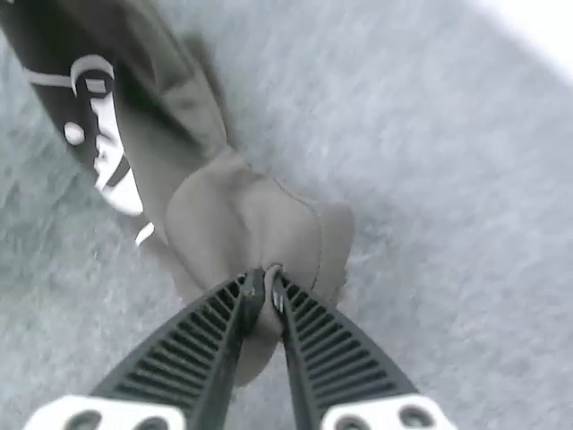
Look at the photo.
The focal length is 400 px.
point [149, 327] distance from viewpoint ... 29.3cm
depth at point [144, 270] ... 29.7cm
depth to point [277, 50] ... 34.6cm
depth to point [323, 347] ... 9.7cm
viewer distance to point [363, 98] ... 36.1cm
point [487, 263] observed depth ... 37.0cm
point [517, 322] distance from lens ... 36.9cm
